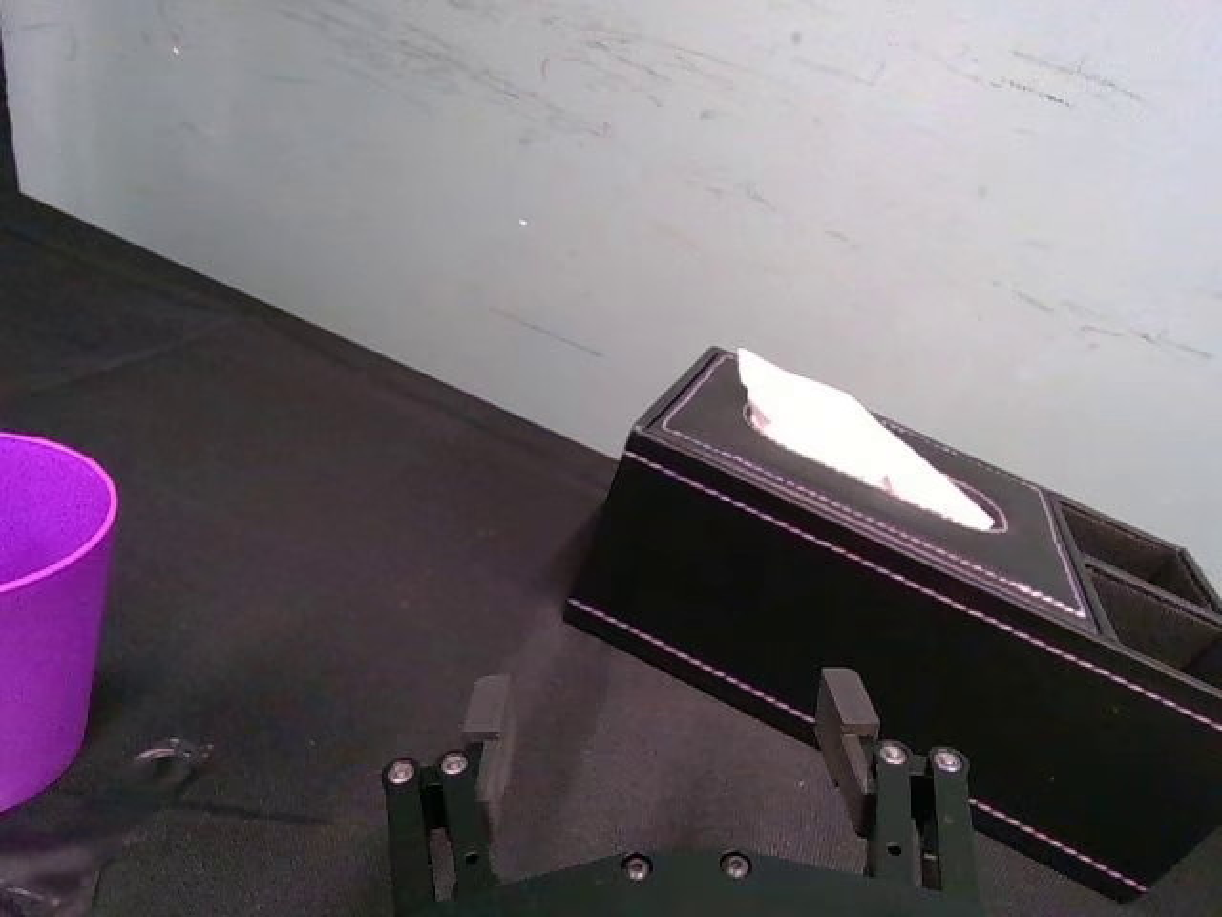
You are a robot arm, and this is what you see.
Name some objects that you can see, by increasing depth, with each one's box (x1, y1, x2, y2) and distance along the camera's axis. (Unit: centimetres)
purple plastic cup: [0, 434, 118, 812]; 19.6 cm
black leather tissue box: [567, 350, 1222, 898]; 24.5 cm
white tissue: [739, 350, 993, 531]; 29.9 cm

